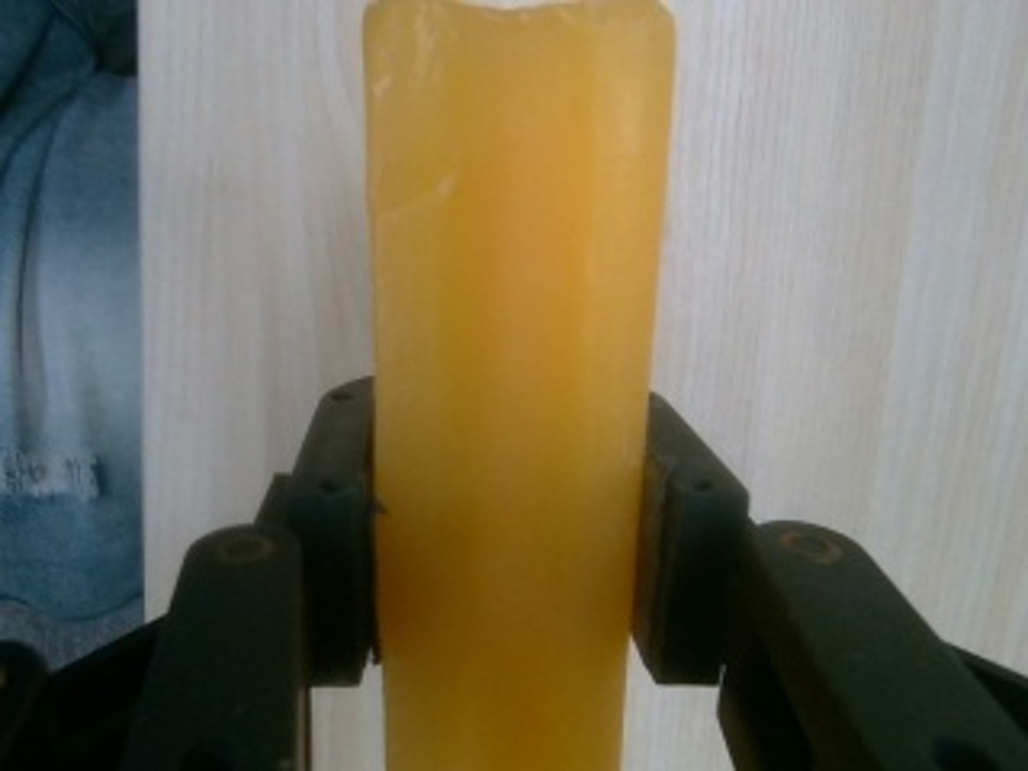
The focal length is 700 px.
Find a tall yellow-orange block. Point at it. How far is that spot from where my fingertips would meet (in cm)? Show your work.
Where the fingertips would meet: pixel (478, 426), depth ~ 11.2 cm
Tall yellow-orange block: pixel (522, 91), depth ~ 6.2 cm
Forward = object depth - fingertip depth = 6.2 - 11.2 = -5.0 cm
Right of the fingertips ~ 0.0 cm
Down from the fingertips ~ -3.3 cm
Straight-line distance = sqrt(forward**2 + right**2 + down**2) = sqrt((-5.0)**2 + 0.0**2 + (-3.3)**2) = 6.0 cm
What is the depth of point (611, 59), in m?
0.062
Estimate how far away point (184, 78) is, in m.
0.168
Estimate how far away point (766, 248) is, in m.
0.169
